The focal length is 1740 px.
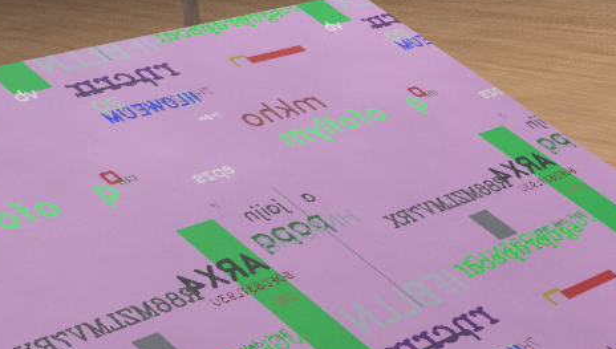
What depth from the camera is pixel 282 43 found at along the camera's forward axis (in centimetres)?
48.0

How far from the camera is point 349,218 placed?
0.413 meters

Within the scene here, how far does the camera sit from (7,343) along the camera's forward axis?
340mm

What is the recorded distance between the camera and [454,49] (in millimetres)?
1439

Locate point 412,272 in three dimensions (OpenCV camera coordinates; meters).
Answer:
(0.024, 0.023, 0.401)

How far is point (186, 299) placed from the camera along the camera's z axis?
1.208 ft

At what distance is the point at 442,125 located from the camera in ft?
1.527

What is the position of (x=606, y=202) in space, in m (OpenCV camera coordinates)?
(0.078, 0.007, 0.455)

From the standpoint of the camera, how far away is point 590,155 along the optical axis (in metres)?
0.474

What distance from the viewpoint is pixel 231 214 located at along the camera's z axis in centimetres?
40.0

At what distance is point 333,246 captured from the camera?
0.401 meters
